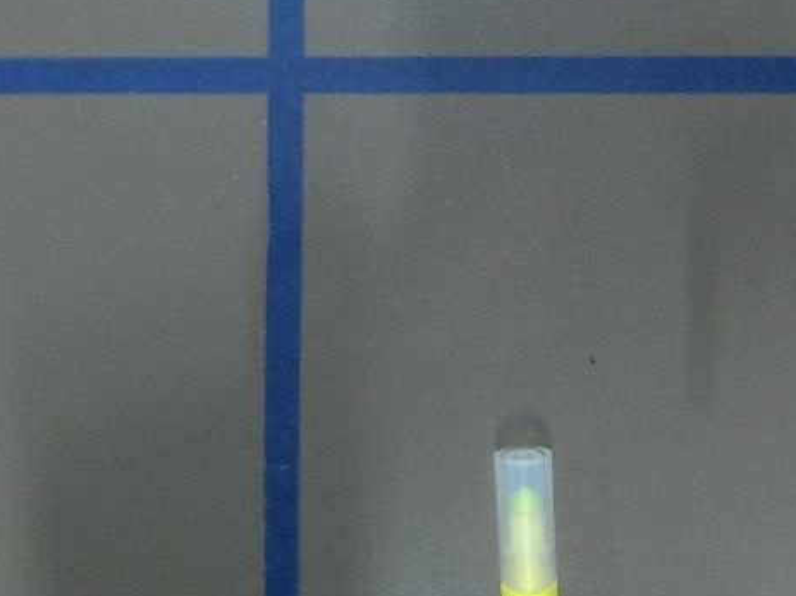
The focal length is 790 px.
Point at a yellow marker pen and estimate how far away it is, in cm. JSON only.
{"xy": [521, 468], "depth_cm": 21.7}
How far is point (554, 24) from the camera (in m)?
0.21
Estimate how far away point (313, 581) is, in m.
0.22
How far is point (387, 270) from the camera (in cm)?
21.5
